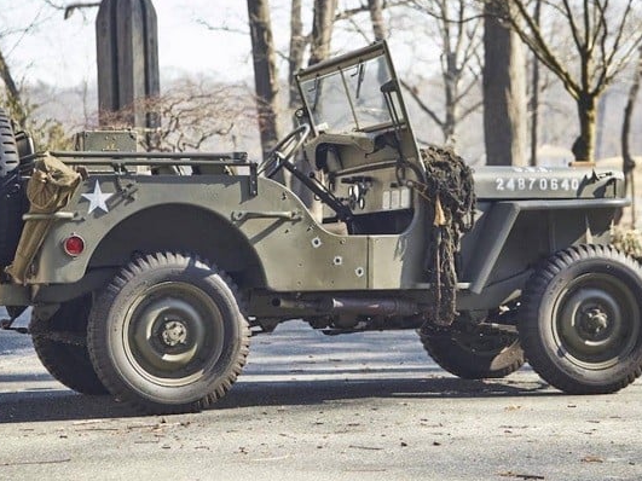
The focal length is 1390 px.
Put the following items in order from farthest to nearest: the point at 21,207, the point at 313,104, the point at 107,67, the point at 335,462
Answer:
the point at 107,67
the point at 313,104
the point at 21,207
the point at 335,462

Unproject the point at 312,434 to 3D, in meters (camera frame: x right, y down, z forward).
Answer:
(-0.04, 0.99, 7.04)

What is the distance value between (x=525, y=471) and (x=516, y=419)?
165cm

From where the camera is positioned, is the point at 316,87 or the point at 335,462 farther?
the point at 316,87

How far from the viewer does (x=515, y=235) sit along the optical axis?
8962 millimetres

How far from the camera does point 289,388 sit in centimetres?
923

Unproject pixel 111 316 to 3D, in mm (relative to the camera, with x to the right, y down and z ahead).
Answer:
(-1150, 416, 7630)

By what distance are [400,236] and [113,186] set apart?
73.0 inches

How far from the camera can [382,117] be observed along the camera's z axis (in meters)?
8.79

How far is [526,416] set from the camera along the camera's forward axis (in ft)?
25.3

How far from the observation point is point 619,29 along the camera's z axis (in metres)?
17.9

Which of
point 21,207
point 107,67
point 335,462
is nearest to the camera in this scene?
point 335,462

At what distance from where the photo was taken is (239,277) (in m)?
8.37

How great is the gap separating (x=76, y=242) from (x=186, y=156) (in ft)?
2.60

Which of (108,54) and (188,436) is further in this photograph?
(108,54)

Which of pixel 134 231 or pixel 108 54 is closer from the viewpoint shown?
pixel 134 231

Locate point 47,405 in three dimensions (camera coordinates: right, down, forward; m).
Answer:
(-1.65, 1.00, 8.38)

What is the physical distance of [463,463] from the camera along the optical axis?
6138 mm

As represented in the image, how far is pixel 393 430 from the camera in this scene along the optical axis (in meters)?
7.13

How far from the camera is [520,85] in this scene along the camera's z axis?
64.9 feet

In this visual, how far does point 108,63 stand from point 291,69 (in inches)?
550

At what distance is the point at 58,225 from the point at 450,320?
8.28 ft

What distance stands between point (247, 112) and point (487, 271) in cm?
1195
